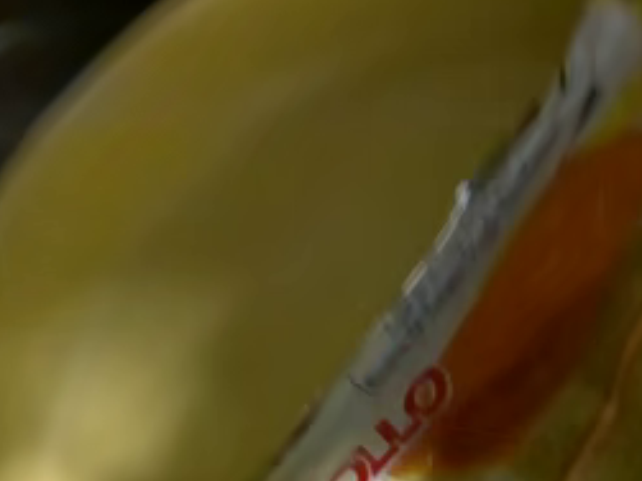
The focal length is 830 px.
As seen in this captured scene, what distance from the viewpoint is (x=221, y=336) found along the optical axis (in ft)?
0.365

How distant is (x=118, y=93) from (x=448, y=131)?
4.0 cm

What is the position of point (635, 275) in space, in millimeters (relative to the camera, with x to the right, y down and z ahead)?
(36, 4, 94)

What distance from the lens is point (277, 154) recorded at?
0.106m

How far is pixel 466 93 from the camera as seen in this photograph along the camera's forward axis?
0.344 feet

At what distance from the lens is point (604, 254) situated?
0.094m

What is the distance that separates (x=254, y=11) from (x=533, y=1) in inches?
1.28

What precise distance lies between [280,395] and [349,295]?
1.7 centimetres

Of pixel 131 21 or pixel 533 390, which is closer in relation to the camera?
pixel 533 390

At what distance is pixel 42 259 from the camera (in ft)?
0.337

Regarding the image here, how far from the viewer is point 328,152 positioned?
10.7cm

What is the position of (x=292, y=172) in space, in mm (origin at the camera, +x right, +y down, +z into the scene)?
(-4, -8, 107)

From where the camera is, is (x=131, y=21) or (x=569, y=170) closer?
(x=569, y=170)

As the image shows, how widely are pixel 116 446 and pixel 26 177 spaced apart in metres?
0.038

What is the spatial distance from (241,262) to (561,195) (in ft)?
0.137

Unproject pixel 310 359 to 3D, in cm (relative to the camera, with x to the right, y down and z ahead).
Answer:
(-0.1, 1.6, 11.1)

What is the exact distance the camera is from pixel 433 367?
9.7 centimetres

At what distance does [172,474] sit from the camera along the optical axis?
0.112 meters

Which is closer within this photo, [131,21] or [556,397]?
[556,397]

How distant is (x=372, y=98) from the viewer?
10.5 centimetres
